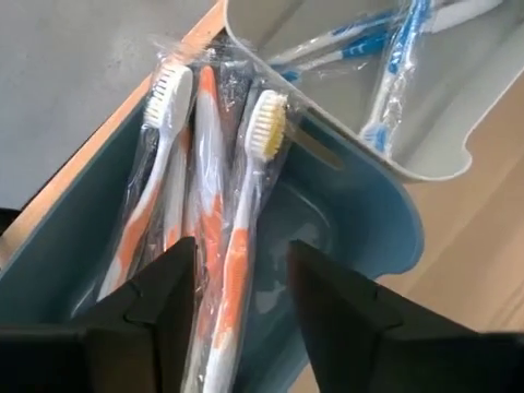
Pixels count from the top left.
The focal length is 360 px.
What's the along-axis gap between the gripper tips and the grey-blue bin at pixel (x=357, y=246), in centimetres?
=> 8.1
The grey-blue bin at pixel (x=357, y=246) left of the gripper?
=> No.
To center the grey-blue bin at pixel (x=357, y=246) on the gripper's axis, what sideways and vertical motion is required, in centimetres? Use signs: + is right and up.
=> 7.1, -3.7
